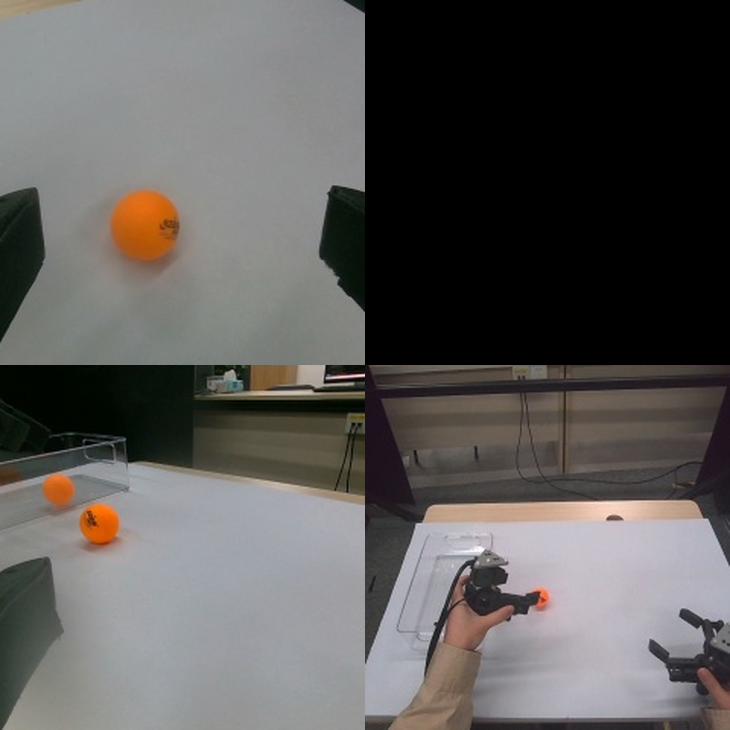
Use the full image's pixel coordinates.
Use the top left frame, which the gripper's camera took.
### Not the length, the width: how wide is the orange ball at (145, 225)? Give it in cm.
3.7 cm.

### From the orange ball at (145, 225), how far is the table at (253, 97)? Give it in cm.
19.3 cm.

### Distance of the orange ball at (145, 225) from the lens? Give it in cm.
17.4 cm.

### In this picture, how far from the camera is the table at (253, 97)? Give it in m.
0.305 m.

